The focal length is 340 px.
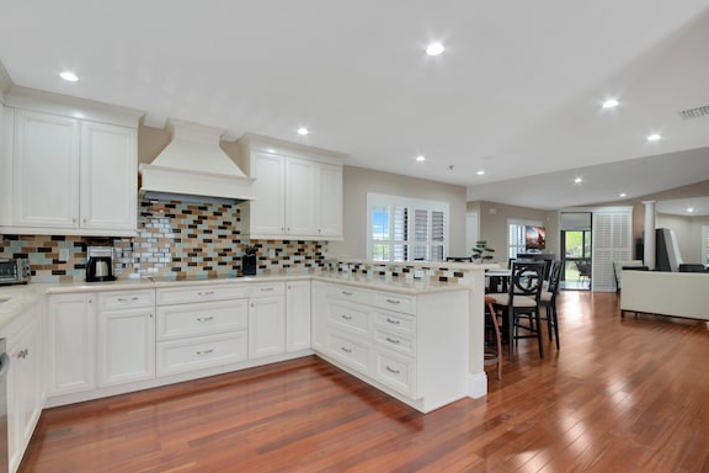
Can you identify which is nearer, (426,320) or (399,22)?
(399,22)

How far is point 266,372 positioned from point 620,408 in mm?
2888

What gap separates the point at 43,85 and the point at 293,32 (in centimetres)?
203

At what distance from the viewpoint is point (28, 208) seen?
250cm

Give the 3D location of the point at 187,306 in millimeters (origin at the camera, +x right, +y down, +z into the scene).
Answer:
(-1451, 606, 2873)

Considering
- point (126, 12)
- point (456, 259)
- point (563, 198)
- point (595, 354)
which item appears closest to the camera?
point (126, 12)

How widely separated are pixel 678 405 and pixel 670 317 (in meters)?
4.37

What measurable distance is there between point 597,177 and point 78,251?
8440 mm

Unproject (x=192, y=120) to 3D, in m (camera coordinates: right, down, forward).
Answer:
(-1.52, -1.09, 3.13)

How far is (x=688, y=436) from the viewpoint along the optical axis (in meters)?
2.18

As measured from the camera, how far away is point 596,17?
176 cm

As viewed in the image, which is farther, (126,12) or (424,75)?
(424,75)

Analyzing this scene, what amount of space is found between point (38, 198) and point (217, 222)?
1.44 metres

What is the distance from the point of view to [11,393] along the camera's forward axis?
1555 mm

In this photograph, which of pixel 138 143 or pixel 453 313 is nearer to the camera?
pixel 453 313

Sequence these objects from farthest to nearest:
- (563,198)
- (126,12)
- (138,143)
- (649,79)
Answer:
(563,198) → (138,143) → (649,79) → (126,12)

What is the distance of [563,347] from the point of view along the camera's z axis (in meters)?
4.09

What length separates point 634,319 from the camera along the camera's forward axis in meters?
5.77

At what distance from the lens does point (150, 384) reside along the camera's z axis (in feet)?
9.02

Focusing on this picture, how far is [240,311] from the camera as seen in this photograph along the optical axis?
3136mm

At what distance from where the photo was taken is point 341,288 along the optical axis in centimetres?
317

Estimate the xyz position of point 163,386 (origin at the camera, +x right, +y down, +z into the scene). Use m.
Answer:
(-1.63, 1.27, 2.79)

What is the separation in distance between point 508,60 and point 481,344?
2.05 meters
